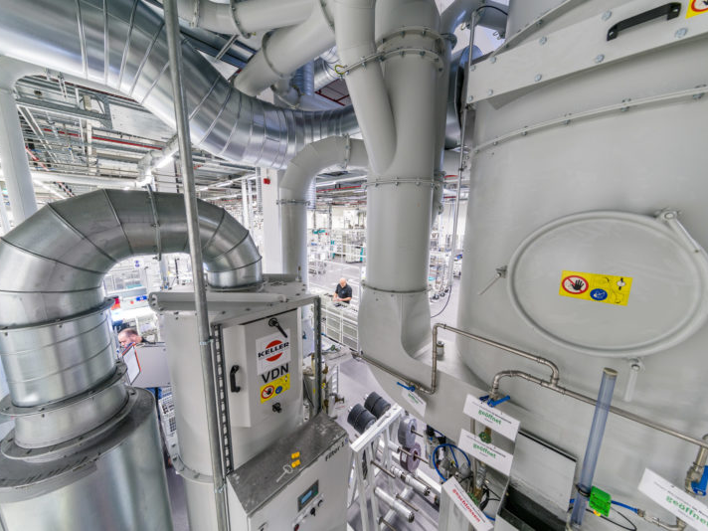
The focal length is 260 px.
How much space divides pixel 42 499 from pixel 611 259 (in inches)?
97.6

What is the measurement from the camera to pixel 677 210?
0.84m

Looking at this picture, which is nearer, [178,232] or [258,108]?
[178,232]

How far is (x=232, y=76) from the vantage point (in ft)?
9.23

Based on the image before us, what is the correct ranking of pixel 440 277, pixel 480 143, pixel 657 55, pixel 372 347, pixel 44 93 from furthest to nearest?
pixel 440 277, pixel 44 93, pixel 372 347, pixel 480 143, pixel 657 55

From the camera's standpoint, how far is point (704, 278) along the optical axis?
0.79m

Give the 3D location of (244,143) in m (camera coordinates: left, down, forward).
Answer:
(0.90, -1.00, 2.12)

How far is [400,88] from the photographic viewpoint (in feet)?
4.90

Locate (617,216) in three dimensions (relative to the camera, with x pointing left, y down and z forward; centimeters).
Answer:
(-89, -17, 89)

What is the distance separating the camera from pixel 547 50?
97 centimetres

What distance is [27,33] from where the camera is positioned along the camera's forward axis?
114 centimetres

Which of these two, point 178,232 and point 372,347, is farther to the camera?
point 372,347

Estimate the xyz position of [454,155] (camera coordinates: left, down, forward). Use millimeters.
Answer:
(-969, -1058, 2499)

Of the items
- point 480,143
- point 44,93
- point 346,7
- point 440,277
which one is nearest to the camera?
point 346,7

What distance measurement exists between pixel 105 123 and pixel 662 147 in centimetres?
389

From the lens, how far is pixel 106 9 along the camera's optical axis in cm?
125

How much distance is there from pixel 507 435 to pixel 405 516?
230 centimetres

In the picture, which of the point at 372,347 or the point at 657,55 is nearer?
the point at 657,55

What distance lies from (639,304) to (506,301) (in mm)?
424

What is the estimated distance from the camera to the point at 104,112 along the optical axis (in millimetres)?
2486

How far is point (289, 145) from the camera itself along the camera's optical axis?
2.46 meters

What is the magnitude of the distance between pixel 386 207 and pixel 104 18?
1.69 meters

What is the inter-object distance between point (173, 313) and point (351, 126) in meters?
2.27
